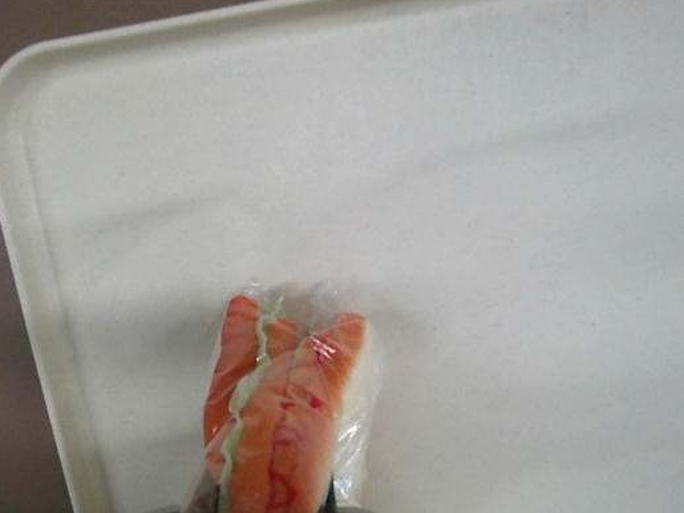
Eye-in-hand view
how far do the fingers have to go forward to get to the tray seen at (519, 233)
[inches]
2.2 inches

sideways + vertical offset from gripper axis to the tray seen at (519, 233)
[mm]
96 millimetres to the right, 79 millimetres up

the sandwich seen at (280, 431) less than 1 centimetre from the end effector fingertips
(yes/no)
no

